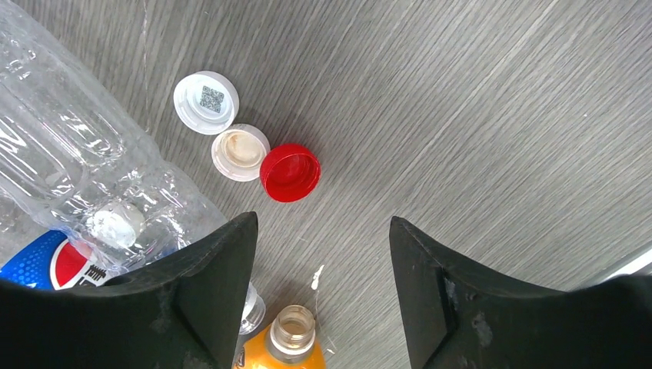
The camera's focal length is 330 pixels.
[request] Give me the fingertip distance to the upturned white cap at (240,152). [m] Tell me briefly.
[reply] About 0.065 metres.
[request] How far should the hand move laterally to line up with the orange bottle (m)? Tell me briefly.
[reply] Roughly 0.020 metres to the left.
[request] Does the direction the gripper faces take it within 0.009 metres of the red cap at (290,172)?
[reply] No
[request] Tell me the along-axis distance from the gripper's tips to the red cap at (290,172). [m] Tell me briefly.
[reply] Estimated 0.041 metres.
